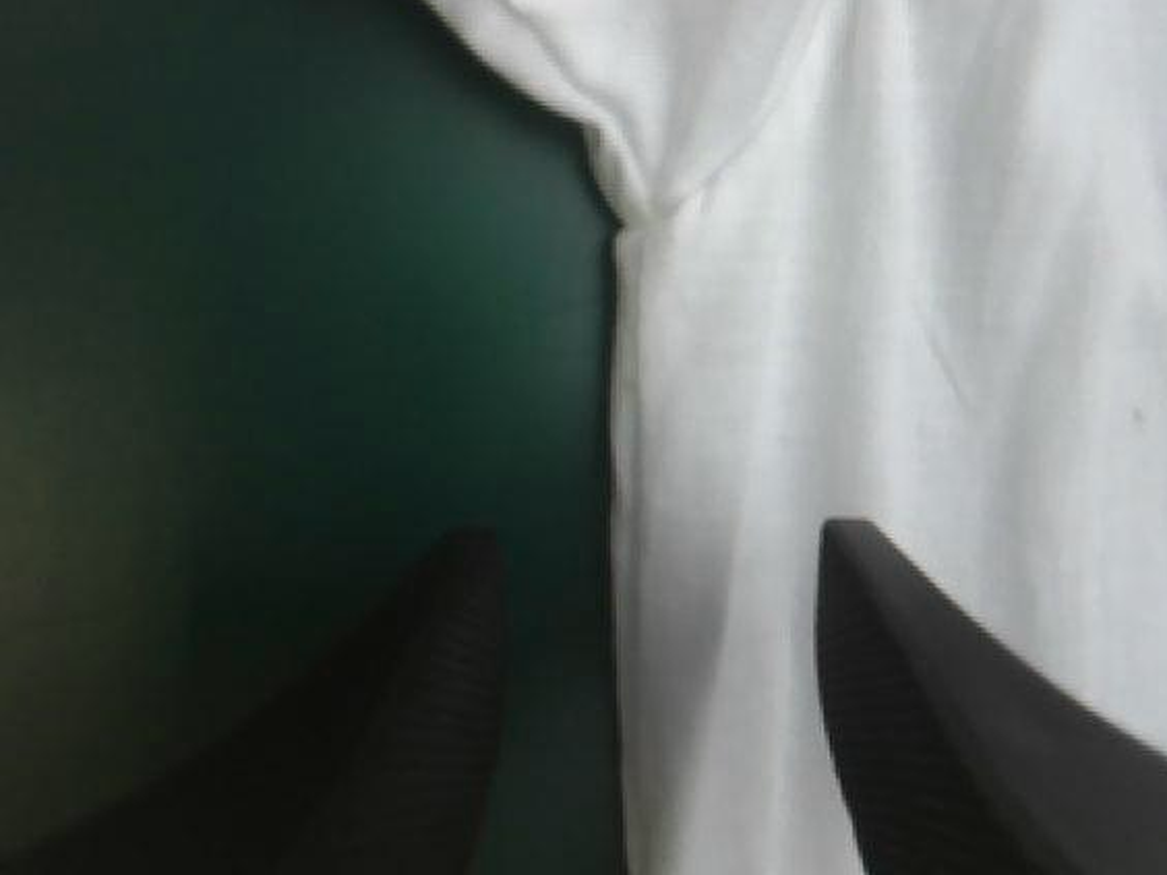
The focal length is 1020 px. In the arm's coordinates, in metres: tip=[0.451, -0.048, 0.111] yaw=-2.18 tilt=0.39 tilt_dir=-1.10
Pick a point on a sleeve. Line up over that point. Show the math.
Sleeve: pixel (621, 7)
Spot straight below the gripper: (628, 543)
Error right in the image ≈ 0.001 m
Error up in the image ≈ 0.077 m
Image right, in the arm's axes = (cos(yaw), sin(yaw)) = (cos(-2.18), sin(-2.18)) = (-0.572, -0.820)
Image up, in the arm's axes = (-sin(yaw), cos(yaw)) = (0.820, -0.572)
Move = error right * image right + error up * image up = 0.001 * (-0.572, -0.820) + 0.077 * (0.820, -0.572) = (0.063, -0.045) m
Target = tip + move = (0.451, -0.048) + (0.063, -0.045) = (0.514, -0.093) m
Distance to move = sqrt(0.063^2 + (-0.045)^2) = 0.077 m
Already lined up (within 0.02 m)? 0.077 >= 0.02, so no
